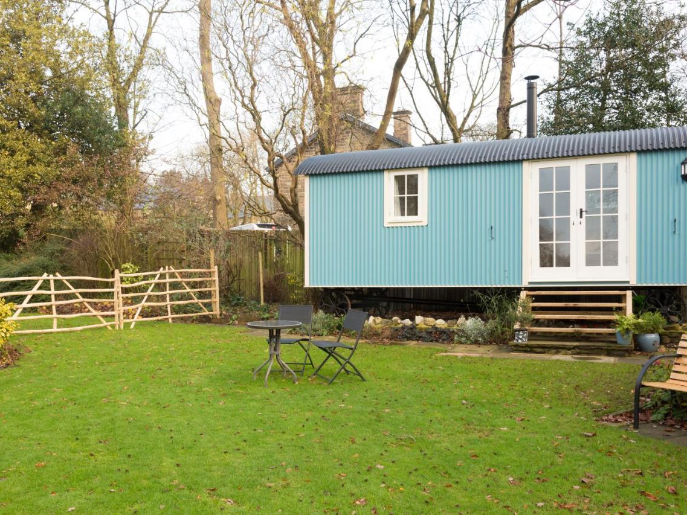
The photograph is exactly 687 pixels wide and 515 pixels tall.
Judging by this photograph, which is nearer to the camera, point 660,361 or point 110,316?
point 660,361

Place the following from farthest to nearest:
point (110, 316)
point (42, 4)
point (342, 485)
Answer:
point (42, 4), point (110, 316), point (342, 485)

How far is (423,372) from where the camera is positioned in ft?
24.5

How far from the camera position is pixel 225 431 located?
5.02 meters

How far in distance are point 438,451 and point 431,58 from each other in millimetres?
14403

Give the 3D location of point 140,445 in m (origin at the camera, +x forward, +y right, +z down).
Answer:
(4.63, -1.55, 1.44)

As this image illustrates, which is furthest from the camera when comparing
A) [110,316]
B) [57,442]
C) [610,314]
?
[110,316]

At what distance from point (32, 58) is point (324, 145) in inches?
303

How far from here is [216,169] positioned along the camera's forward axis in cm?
1686

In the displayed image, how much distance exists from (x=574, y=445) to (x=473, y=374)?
2.70 meters

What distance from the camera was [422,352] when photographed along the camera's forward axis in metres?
8.99

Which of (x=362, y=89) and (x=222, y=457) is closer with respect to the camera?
(x=222, y=457)

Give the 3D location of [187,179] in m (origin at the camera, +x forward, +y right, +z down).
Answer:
(18.64, -4.80, -2.40)

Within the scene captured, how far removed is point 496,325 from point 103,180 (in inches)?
430

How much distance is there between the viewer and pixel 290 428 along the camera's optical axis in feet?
16.7

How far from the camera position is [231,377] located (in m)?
7.17

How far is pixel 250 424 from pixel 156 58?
463 inches

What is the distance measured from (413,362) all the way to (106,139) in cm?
1165

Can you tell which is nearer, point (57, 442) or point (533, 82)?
point (57, 442)

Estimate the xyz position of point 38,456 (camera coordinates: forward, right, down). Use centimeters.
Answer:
(435, -219, 143)

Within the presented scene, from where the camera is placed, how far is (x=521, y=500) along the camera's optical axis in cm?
367

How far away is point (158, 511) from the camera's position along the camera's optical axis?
3496 millimetres

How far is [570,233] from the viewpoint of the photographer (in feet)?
32.4
